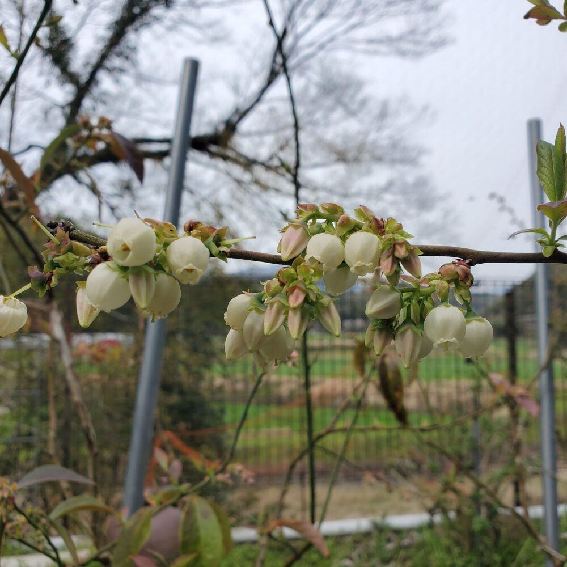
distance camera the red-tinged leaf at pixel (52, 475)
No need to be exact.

44 centimeters.

